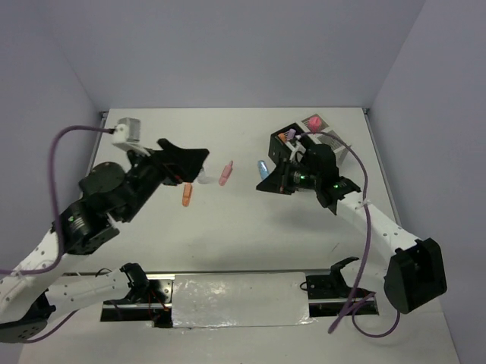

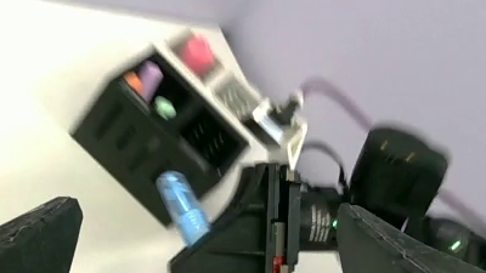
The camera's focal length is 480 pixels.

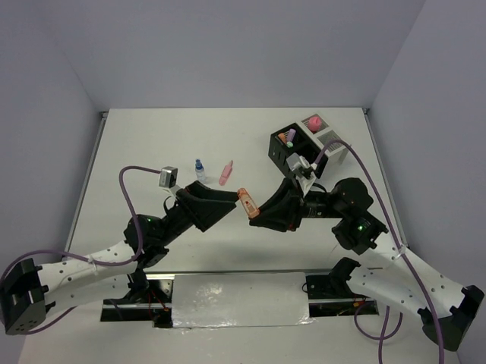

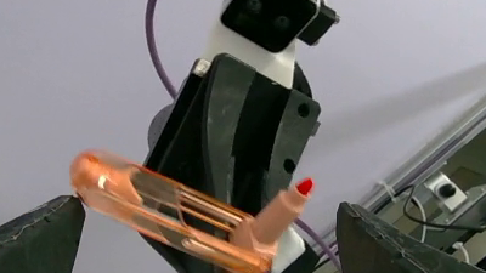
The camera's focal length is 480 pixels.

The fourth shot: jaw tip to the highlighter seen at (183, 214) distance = 2.2 centimetres
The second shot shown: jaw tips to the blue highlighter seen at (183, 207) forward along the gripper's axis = 14.3 centimetres
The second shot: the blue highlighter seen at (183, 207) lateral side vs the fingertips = left
